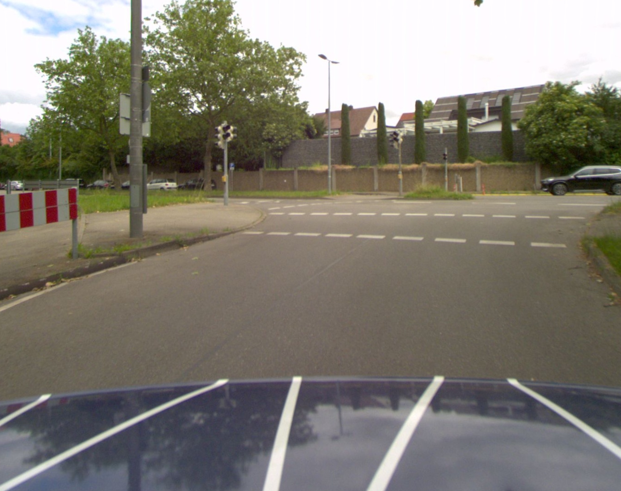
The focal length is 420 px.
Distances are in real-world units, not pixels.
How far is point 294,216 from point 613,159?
1055 inches

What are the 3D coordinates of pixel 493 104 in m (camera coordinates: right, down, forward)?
(25.04, -19.32, 55.86)

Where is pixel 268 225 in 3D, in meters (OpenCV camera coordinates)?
(-1.20, -0.60, 11.73)

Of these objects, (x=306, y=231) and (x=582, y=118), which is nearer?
(x=306, y=231)

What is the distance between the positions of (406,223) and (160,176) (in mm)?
43794

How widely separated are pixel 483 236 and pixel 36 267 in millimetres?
8307

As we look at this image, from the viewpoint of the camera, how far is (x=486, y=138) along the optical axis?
34500mm

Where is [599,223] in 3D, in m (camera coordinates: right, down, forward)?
(6.34, -0.53, 9.52)

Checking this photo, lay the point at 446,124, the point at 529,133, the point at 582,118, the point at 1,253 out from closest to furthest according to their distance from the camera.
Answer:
1. the point at 1,253
2. the point at 582,118
3. the point at 529,133
4. the point at 446,124

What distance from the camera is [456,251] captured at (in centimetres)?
749

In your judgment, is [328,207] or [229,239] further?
[328,207]

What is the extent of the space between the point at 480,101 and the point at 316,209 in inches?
2065

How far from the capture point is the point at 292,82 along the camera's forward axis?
28579 mm

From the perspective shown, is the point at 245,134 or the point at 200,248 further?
the point at 245,134

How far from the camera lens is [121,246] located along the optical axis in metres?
8.23

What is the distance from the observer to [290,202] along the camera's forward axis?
1968cm

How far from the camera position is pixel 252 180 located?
42.4 meters

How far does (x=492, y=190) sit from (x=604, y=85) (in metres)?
10.5

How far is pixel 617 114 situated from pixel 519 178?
7903mm

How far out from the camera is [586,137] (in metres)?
27.7

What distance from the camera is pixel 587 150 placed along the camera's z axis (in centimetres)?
2843

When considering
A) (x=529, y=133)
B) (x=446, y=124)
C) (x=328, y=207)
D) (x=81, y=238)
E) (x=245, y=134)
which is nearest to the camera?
(x=81, y=238)

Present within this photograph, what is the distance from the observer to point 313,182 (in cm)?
4008
